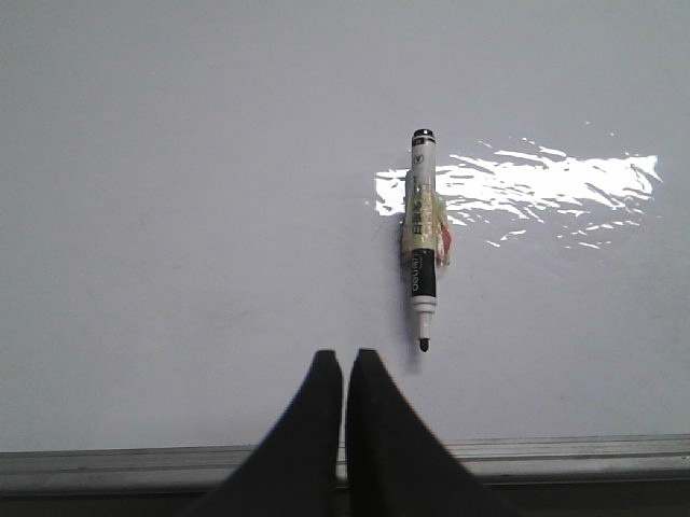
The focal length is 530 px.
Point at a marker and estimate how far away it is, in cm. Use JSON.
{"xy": [421, 189], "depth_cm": 31.9}
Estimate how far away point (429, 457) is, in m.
0.07
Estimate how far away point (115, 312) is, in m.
0.31
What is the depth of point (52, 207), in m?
0.34
